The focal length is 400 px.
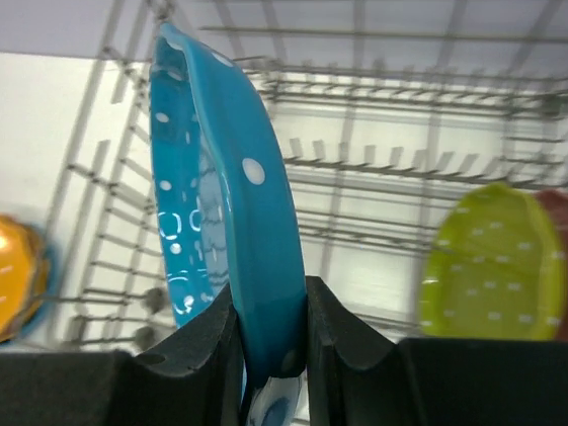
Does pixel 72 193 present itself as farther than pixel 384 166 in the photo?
Yes

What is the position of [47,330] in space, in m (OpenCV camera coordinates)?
(-0.336, 0.166, 0.550)

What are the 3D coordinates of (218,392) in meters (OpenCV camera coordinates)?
(-0.013, 0.036, 0.079)

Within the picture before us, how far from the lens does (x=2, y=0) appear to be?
0.59m

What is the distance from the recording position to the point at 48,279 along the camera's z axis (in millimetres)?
562

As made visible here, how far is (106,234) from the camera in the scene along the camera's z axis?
57.9 cm

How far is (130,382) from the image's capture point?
0.04m

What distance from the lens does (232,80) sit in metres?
0.12

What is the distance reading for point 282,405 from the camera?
4.69 inches

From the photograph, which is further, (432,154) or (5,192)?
(5,192)

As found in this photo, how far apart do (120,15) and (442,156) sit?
1.599 ft

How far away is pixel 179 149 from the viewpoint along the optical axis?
9.71 inches

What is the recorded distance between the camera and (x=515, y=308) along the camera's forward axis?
1.058 feet

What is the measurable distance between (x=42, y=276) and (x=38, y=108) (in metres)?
0.31

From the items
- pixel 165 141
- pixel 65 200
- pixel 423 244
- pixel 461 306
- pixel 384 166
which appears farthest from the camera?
pixel 65 200

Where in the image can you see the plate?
[223, 209]

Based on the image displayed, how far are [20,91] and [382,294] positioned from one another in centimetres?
69.3

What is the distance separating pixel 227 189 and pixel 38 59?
2.576 feet
